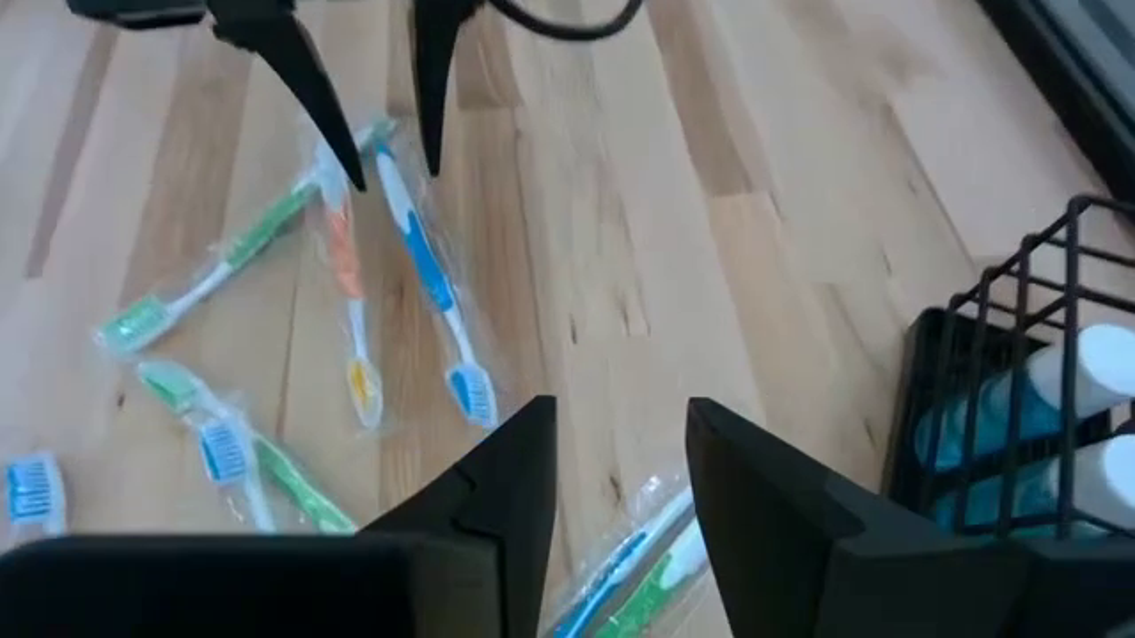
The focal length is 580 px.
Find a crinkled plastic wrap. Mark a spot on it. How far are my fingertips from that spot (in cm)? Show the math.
Where the fingertips would meet: at (624, 418), depth: about 10.9 cm
Crinkled plastic wrap: at (648, 567), depth: about 22.5 cm
Ahead = object depth - fingertip depth = 22.5 - 10.9 = 11.6 cm
Right of the fingertips: about 2.0 cm
Down from the fingertips: about 7.8 cm
Total distance = sqrt(ahead^2 + right^2 + down^2) = sqrt(11.6^2 + 2.0^2 + 7.8^2) = 14.1 cm
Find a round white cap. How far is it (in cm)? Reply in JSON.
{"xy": [1105, 342], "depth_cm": 16.8}
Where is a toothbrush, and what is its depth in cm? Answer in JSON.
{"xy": [467, 378], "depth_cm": 25.9}
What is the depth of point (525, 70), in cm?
36.5
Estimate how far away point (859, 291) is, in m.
0.292
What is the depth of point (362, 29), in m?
0.382
